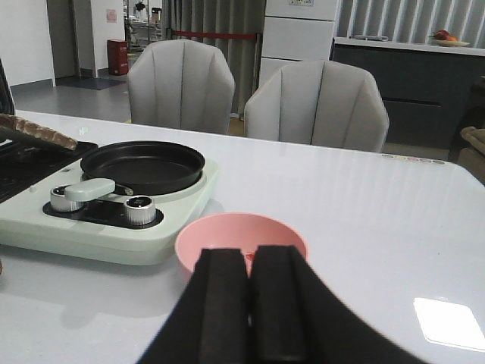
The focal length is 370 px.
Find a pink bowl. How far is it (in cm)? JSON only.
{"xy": [241, 230], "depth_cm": 42.6}
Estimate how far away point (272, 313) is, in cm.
8.4
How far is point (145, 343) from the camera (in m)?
0.325
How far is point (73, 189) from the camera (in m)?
0.366
